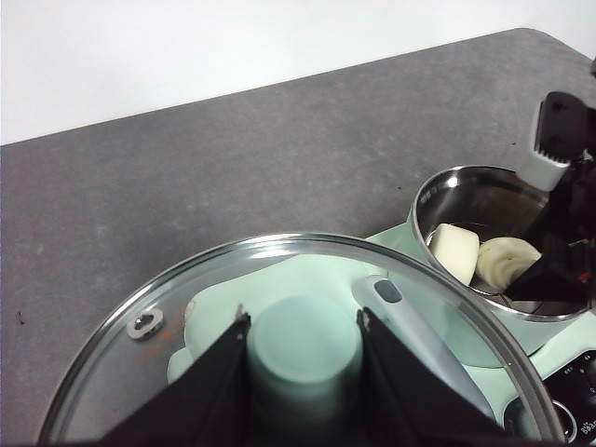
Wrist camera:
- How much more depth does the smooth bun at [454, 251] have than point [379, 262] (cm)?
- The distance from the camera to the smooth bun at [454, 251] minus the distance to point [379, 262] comes out to 16.6 cm.
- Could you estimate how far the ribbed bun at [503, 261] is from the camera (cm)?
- The ribbed bun at [503, 261] has a depth from the camera of 35.6 cm.
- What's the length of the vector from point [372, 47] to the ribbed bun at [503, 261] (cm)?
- Between point [372, 47] and the ribbed bun at [503, 261], the distance is 53.0 cm.
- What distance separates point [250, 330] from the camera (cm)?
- Looking through the camera, point [250, 330] is about 10.9 cm away.
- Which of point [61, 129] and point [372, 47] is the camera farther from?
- Between point [61, 129] and point [372, 47], the more distant from the lens is point [372, 47].
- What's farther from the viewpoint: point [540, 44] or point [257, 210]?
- Between point [540, 44] and point [257, 210], the object deeper in the scene is point [540, 44].
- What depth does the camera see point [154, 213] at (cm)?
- In this image, the depth of point [154, 213] is roughly 50.6 cm.
